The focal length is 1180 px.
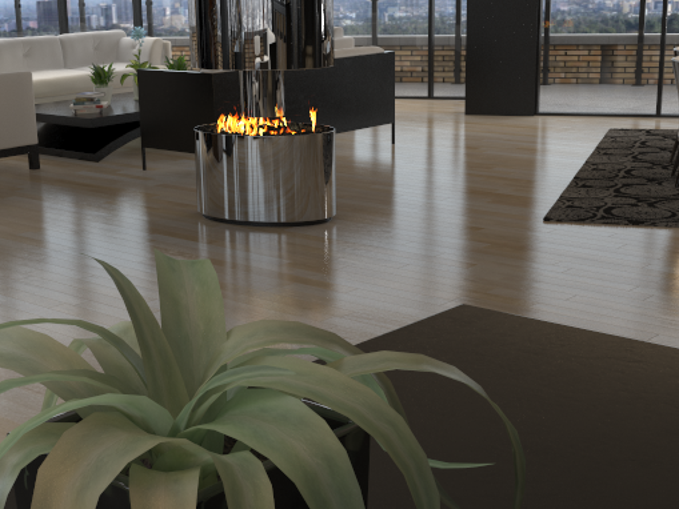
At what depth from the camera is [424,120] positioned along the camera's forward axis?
11153 mm

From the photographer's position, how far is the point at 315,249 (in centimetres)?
624

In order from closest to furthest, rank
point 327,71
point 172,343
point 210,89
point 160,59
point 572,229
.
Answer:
point 172,343, point 572,229, point 210,89, point 327,71, point 160,59

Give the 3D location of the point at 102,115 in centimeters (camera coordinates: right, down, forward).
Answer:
(-188, -110, 926)

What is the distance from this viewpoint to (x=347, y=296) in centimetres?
536

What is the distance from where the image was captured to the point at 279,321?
0.68 meters

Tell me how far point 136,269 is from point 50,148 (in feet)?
13.1

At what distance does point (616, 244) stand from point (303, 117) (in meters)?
1.87

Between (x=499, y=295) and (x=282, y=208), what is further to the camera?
(x=282, y=208)

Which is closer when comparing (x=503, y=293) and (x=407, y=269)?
(x=503, y=293)

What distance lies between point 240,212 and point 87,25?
20.0 ft

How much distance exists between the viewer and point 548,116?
442 inches

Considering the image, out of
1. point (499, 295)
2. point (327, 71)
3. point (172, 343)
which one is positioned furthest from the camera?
point (327, 71)

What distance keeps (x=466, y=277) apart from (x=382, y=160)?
11.4 ft

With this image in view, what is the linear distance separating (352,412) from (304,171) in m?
6.13

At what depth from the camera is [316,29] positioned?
21.5ft

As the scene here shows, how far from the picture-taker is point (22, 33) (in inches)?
454

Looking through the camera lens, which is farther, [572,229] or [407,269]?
[572,229]

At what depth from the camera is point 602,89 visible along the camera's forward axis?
11121 millimetres

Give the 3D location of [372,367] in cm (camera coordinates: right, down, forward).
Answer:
(2, 6, 66)

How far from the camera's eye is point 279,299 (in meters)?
5.33

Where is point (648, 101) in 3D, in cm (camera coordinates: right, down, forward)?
(280, -138, 1102)

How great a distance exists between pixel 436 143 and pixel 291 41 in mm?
3428
